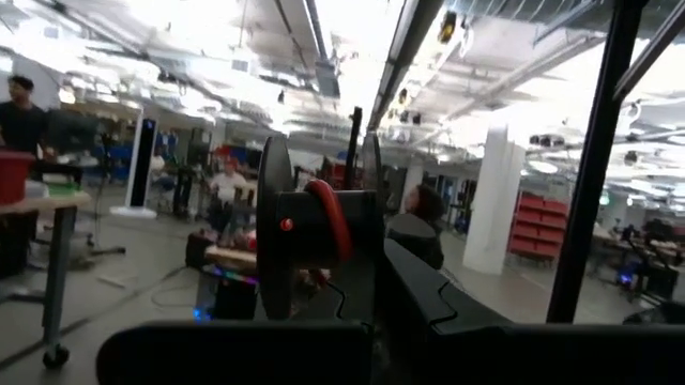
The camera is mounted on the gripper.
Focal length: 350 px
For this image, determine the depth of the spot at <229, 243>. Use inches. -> Roughly 97.9 in from the viewpoint.
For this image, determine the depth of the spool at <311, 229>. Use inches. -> Roughly 4.4 in from the viewpoint.
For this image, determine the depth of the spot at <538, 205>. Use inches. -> Roughly 223.7 in from the viewpoint.
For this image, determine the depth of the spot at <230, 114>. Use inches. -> Roughly 222.4 in from the viewpoint.
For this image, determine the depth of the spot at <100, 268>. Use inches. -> Roughly 139.6 in from the viewpoint.
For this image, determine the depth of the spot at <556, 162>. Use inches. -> Roughly 208.7 in from the viewpoint.
